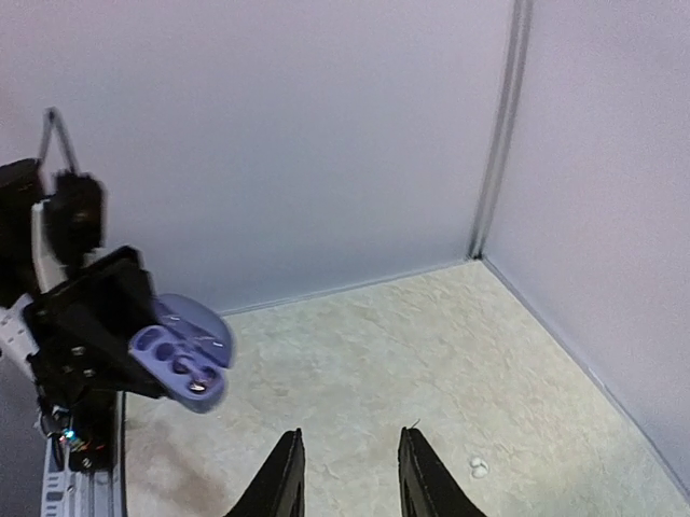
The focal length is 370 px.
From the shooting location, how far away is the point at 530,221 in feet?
2.068

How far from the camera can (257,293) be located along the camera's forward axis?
677 millimetres

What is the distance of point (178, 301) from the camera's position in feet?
0.609

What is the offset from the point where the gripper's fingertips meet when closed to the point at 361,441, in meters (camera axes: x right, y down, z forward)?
(0.018, 0.184, 0.339)

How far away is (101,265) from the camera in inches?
8.57

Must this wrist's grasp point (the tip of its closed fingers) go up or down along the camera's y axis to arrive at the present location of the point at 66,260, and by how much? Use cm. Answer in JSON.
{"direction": "up", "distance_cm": 5.1}

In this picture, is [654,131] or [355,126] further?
[355,126]

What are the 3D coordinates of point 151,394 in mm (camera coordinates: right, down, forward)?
(-110, 78, 178)

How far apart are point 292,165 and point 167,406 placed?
0.409 metres

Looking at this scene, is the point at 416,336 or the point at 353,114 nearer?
the point at 353,114

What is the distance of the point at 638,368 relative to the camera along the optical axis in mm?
421

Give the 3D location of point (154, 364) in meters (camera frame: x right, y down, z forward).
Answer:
(-0.101, 0.057, 0.171)

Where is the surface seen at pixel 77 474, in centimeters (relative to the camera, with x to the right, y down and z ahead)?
(-35.9, 29.0, 33.7)

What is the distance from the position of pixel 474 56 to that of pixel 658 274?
1.493ft

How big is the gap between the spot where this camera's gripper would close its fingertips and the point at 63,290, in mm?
213

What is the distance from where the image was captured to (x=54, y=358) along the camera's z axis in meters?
0.181

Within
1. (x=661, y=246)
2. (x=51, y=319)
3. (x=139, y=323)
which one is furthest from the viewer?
(x=661, y=246)

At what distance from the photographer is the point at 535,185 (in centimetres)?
60.2

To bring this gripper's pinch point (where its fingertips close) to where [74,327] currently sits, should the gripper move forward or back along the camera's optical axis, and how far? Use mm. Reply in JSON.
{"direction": "forward", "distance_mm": 78}

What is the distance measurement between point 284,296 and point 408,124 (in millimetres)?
392

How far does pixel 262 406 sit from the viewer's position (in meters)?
0.468

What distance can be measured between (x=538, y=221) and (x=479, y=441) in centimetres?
40.0

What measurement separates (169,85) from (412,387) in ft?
1.783

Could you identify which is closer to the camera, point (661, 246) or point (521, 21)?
point (661, 246)

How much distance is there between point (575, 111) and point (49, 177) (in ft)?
2.688

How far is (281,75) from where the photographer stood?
1.547ft

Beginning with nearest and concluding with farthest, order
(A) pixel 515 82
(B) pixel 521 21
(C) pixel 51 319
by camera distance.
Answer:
(C) pixel 51 319 < (B) pixel 521 21 < (A) pixel 515 82
